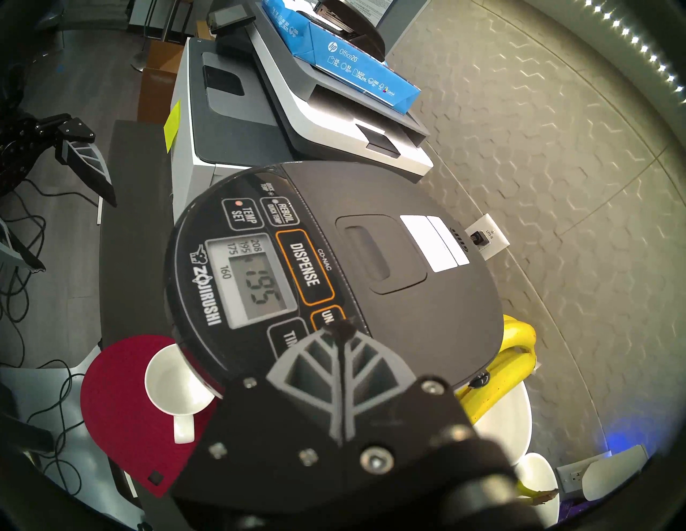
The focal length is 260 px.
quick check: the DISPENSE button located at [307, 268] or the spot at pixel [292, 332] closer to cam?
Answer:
It looks like the spot at pixel [292, 332] is nearer.
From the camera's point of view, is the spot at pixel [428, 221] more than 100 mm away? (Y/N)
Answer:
Y
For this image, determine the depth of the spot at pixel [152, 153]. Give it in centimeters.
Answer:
51.3 cm, roughly.
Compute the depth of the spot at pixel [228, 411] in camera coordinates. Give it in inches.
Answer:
Close to 2.5 in.
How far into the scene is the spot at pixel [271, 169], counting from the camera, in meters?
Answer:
That's 0.171 m.
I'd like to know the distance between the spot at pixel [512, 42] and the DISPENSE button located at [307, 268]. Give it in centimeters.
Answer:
approx 62.0 cm
